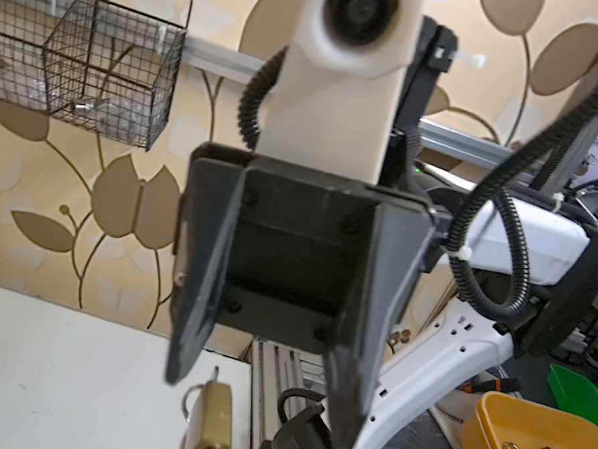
the spot at pixel (x=20, y=131) range from camera: 62.6 cm
the spot at pixel (x=156, y=154) range from camera: 66.1 cm
the spot at pixel (x=366, y=43) range from camera: 15.4 cm
the spot at pixel (x=478, y=325) range from camera: 47.8 cm
the spot at pixel (x=558, y=289) range from camera: 44.7 cm
